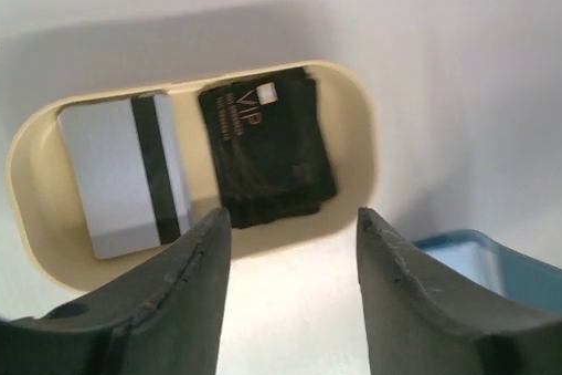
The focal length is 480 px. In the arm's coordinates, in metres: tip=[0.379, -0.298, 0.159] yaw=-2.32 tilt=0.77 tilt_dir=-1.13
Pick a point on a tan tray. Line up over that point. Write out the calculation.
Tan tray: pixel (39, 174)
Where the gripper would land: (214, 152)
Offset right in the image ~ -0.091 m
Offset up in the image ~ -0.004 m
Image right, in the arm's axes = (cos(yaw), sin(yaw)) = (cos(-2.32), sin(-2.32)) = (-0.681, -0.732)
Image up, in the arm's axes = (-sin(yaw), cos(yaw)) = (0.732, -0.681)
Move = offset right * image right + offset up * image up = -0.091 * (-0.681, -0.732) + (-0.004) * (0.732, -0.681) = (0.059, 0.069) m
Target = tip + move = (0.379, -0.298) + (0.059, 0.069) = (0.438, -0.229) m
Distance to move = sqrt(0.059**2 + 0.069**2) = 0.091 m
Lined up before the move (within 0.02 m)? 0.091 >= 0.02, so no
